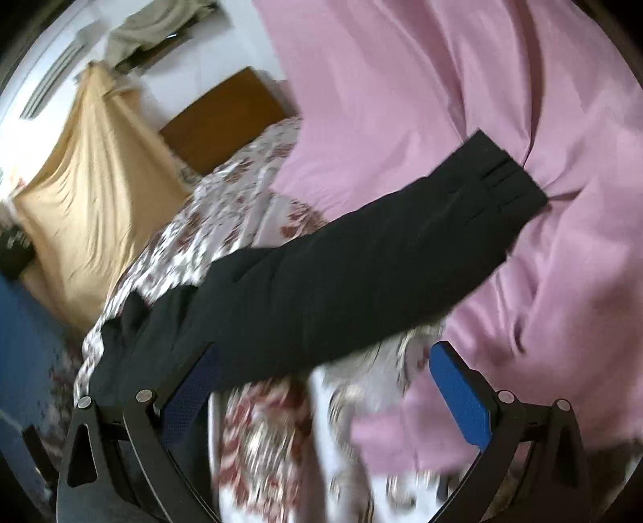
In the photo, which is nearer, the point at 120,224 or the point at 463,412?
the point at 463,412

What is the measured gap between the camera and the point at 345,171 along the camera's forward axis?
408mm

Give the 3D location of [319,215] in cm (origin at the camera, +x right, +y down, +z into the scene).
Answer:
(-0.5, -8.5, 36.5)

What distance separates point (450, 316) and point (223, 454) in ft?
0.772

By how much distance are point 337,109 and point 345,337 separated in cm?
49.6

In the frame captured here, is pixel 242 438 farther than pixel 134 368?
No

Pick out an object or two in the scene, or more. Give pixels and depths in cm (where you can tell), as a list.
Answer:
- pink curtain (462, 101)
- sleeve (362, 274): 21.4 cm

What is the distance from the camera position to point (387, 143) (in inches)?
14.20

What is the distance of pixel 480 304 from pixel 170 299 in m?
0.453

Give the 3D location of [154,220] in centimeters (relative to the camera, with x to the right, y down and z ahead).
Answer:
(-92.0, -28.2, 111.6)

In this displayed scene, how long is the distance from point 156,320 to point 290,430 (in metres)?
0.362

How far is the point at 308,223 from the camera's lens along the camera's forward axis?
14.27 inches

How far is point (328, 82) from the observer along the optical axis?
43.6cm

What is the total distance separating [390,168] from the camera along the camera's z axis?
341 mm

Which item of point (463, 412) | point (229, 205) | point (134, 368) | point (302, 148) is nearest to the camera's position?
point (463, 412)

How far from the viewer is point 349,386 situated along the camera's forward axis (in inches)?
6.91

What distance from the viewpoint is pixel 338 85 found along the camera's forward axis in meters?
0.418

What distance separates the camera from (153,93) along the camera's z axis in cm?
101.3
